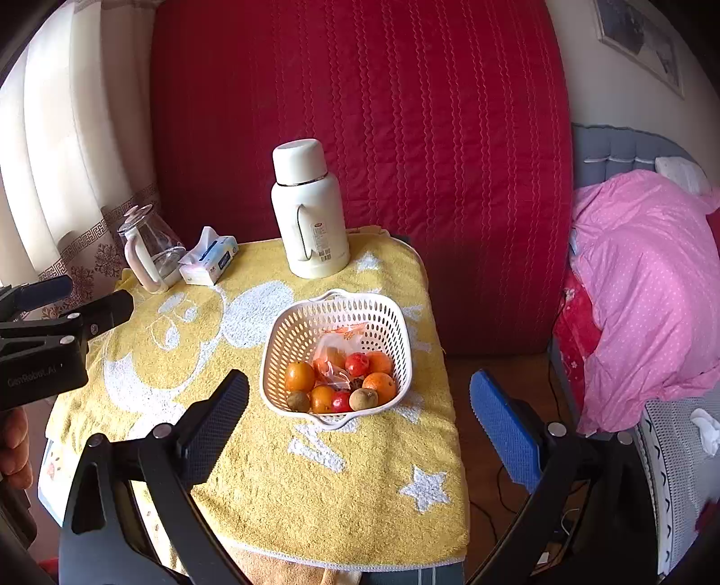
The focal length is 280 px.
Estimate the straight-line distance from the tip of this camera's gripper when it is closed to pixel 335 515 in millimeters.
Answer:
215

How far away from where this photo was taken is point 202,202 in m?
0.997

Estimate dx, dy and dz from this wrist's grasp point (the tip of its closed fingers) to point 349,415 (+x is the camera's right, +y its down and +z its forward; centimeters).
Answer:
(-0.8, 7.7, 11.4)

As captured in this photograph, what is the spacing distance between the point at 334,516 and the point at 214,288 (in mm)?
481

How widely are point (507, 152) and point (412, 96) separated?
0.380 m

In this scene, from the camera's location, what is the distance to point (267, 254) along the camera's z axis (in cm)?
59.7

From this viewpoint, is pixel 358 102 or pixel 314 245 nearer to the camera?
pixel 314 245

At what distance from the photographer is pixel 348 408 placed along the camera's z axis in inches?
10.88

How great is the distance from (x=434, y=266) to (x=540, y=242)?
442 mm

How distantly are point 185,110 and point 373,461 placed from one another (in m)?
1.317

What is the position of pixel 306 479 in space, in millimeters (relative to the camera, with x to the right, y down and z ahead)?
(-56, 205, 254)

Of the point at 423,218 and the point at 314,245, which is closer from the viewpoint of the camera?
the point at 314,245

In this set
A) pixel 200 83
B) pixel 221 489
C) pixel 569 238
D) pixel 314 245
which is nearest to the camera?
pixel 221 489

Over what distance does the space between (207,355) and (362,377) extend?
0.268m

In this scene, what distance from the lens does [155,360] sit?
1.297ft

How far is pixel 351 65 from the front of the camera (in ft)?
2.322

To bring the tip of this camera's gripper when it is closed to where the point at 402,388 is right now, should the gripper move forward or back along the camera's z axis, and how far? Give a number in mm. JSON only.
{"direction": "forward", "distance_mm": 152}

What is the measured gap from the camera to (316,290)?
1.590 ft

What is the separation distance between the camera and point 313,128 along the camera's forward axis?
32.70 inches

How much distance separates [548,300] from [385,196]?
0.797m

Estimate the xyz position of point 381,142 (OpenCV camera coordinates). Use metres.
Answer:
(0.085, -0.515, 0.833)

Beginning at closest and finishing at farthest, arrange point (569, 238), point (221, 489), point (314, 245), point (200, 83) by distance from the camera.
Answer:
1. point (221, 489)
2. point (314, 245)
3. point (200, 83)
4. point (569, 238)

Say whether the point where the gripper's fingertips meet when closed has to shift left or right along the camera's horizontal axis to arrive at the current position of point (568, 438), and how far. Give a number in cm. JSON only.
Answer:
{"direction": "right", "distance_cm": 6.4}

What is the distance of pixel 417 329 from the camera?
0.411m

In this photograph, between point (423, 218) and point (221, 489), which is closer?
point (221, 489)

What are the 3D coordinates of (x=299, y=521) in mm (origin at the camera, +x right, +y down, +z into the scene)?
(-61, 240, 215)

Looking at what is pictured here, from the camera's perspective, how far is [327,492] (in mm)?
242
